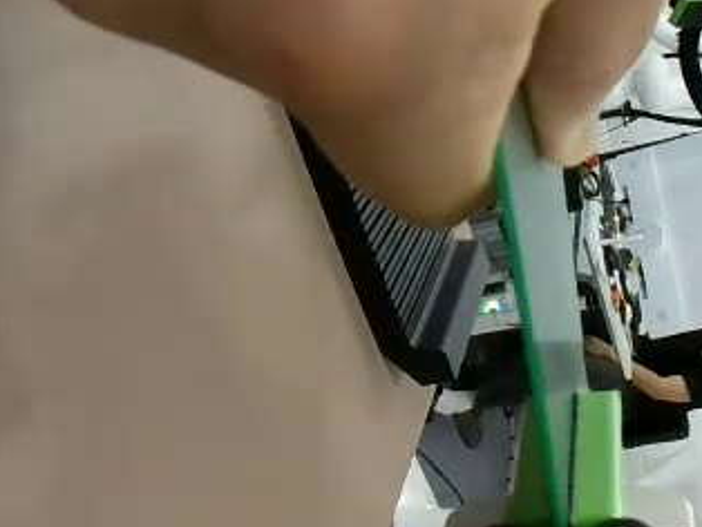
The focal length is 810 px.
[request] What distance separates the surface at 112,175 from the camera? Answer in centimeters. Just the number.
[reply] 35.4
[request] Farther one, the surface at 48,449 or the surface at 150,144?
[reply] surface at 150,144
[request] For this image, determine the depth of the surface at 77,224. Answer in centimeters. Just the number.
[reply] 32.9
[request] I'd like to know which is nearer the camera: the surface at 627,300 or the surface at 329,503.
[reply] surface at 329,503
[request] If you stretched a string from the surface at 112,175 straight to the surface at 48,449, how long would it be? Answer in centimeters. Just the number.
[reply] 12.6
